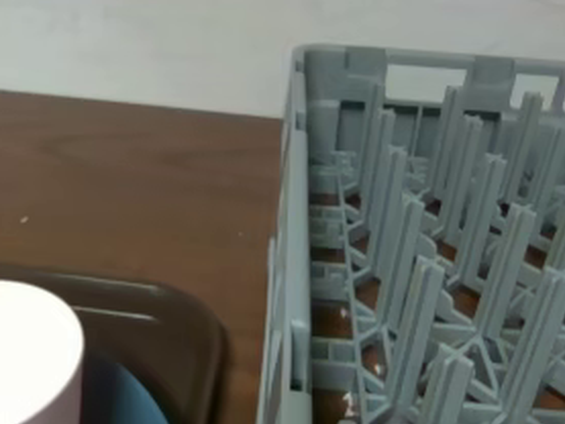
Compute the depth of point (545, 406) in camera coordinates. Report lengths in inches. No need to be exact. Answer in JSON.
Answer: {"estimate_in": 13}
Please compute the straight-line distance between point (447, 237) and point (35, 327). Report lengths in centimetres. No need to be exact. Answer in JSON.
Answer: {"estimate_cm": 29}
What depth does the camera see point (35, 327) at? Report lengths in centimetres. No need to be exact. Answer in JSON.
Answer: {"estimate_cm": 24}
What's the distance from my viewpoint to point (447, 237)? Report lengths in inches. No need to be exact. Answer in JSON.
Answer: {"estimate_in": 18}
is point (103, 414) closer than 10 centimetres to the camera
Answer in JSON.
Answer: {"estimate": false}
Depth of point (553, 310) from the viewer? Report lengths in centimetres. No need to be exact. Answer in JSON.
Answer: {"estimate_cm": 28}
